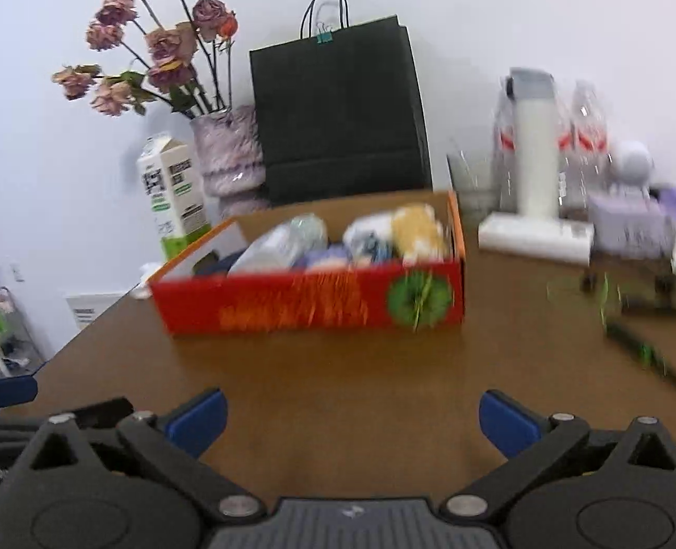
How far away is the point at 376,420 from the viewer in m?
0.26

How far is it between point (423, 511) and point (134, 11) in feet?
2.15

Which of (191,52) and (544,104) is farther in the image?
(191,52)

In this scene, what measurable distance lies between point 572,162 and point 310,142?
416 millimetres

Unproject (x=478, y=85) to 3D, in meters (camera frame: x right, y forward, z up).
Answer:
(0.225, 0.554, 0.313)

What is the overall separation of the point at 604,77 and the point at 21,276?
6.291ft

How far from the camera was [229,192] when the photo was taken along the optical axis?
0.63m

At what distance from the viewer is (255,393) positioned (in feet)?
1.00

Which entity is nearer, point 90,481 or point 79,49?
point 90,481

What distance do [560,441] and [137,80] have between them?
74.4 cm

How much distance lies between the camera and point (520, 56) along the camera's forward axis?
507 millimetres

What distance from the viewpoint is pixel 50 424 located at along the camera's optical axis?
0.224 ft

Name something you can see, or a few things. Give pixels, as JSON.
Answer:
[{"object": "black cable", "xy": [633, 343]}]

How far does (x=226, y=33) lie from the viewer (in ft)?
1.39

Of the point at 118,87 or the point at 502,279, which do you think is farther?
the point at 118,87

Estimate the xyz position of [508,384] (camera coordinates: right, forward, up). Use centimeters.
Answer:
(12.5, 25.8, -8.0)

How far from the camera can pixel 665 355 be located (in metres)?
0.23

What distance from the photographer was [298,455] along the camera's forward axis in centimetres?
23.9
